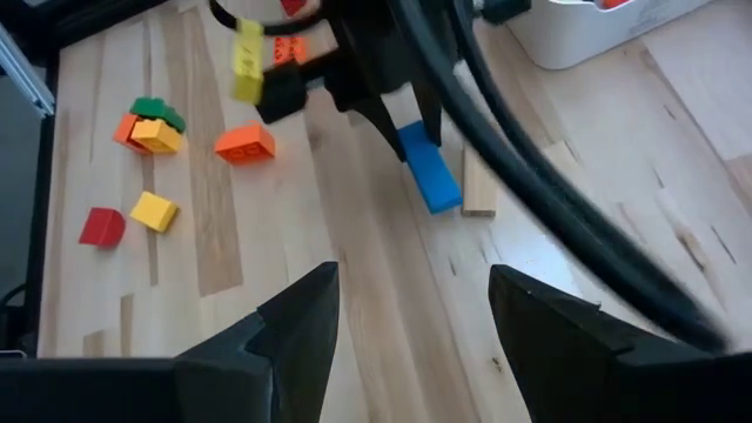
Does the blue block surpass 5.3 centimeters in width?
Answer: No.
